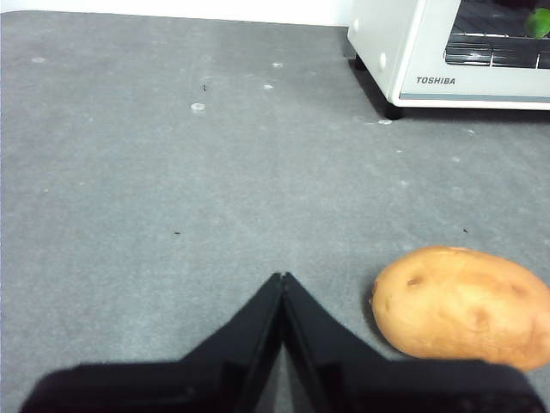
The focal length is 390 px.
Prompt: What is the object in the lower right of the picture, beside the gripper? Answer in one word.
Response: Potato

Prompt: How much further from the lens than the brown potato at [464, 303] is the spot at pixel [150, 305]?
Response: 49 mm

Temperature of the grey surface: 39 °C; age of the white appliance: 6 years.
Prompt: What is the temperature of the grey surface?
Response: 39 °C

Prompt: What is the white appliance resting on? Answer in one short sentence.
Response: The white appliance is resting on the grey surface.

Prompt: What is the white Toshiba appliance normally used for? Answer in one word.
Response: Cooking

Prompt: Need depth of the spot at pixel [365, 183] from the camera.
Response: 341 mm

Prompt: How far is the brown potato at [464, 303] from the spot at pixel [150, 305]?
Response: 171 mm

